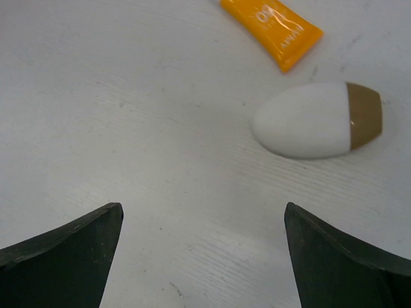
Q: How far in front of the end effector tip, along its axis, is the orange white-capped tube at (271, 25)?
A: 0.176 m.
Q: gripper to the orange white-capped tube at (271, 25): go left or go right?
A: Right.
